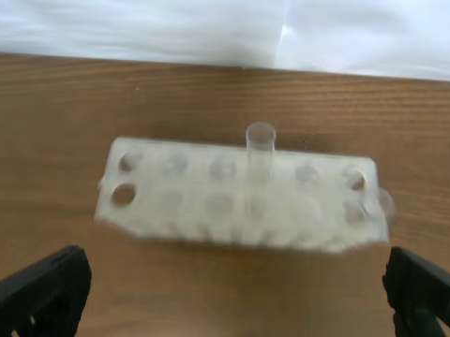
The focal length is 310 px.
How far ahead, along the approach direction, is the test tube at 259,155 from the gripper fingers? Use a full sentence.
Only counting the approach direction, the test tube at 259,155 is forward of the fingertip plane by 11.2 cm.
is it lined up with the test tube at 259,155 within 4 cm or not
yes
